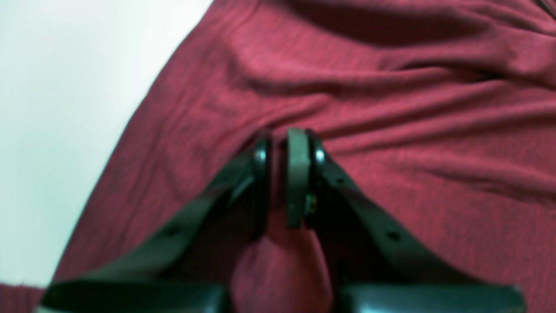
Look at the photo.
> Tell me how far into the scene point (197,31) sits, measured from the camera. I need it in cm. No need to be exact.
13
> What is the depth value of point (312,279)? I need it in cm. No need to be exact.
11
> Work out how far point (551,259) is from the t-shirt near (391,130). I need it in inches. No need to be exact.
4
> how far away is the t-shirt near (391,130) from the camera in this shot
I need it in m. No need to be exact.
0.13
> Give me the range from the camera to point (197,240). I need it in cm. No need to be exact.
6
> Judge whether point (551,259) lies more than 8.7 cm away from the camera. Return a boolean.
True
